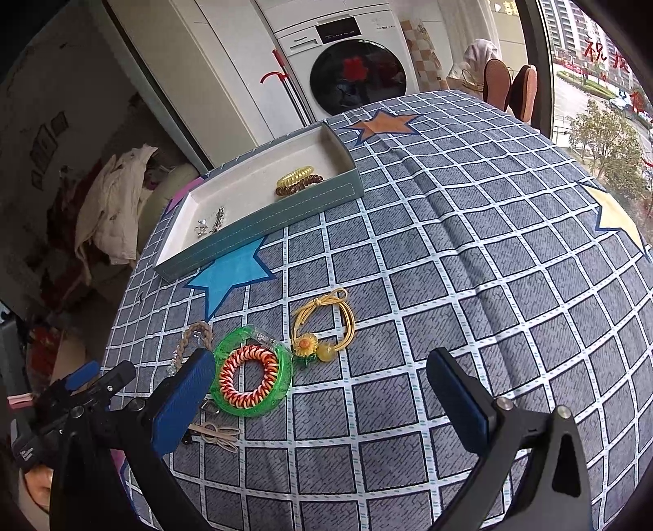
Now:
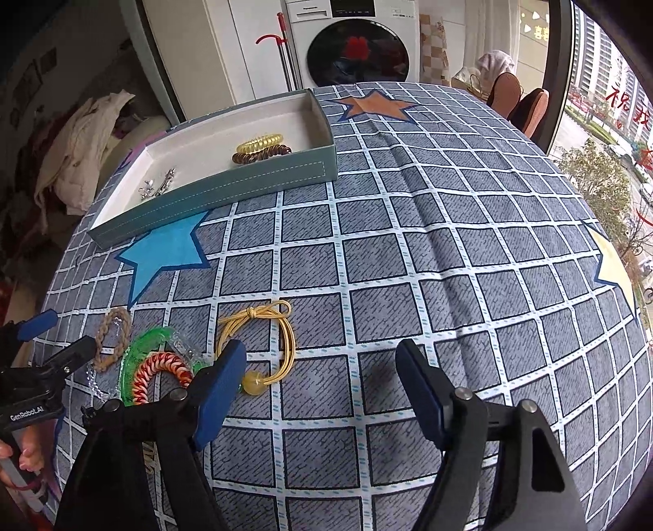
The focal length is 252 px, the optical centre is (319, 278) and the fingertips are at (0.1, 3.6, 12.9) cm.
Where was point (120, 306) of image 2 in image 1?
[198, 322]
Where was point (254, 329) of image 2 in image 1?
[320, 315]
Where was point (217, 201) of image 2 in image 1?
[270, 228]
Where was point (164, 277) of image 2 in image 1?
[236, 292]
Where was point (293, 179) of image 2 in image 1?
[330, 201]
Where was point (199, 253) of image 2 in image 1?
[264, 269]
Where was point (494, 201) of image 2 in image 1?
[493, 185]
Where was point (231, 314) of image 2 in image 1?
[300, 307]
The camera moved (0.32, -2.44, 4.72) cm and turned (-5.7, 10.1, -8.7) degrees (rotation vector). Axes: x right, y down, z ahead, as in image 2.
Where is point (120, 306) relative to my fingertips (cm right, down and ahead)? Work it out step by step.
Match in image 1: (198, 322)
Lens distortion: too large to triangulate
Estimated depth ≈ 17.1 cm
Right of the camera ≈ -17.7 cm
Down from the camera ≈ 2.5 cm
Offset = (right, down, depth) − fingertips = (-17.7, 2.5, 17.1) − (0.1, 3.6, 12.9) = (-17.8, -1.1, 4.2) cm
Between the fingers? no
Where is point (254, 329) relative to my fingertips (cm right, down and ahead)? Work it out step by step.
Match in image 1: (320, 315)
Lens distortion: small
With the camera's turn undone = (320, 315) rotated by (5.7, -10.1, 8.7) degrees = (272, 286)
Disparity in y = 286 − 329 = -43 px
Pixels from centre = 286 − 278 = 8 px
Depth = (focal length × move down − pixels from centre × move ahead) / disparity = (252 × (-2.44) − 8 × 4.72) / (-43) = (-614.88 − 37.76) / (-43) = -652.64 / (-43) = 15.2 cm
Right of the camera ≈ -4.1 cm
Down from the camera ≈ 3.2 cm
Offset = (right, down, depth) − fingertips = (-4.1, 3.2, 15.2) − (0.1, 3.6, 12.9) = (-4.2, -0.4, 2.3) cm
Between the fingers? no
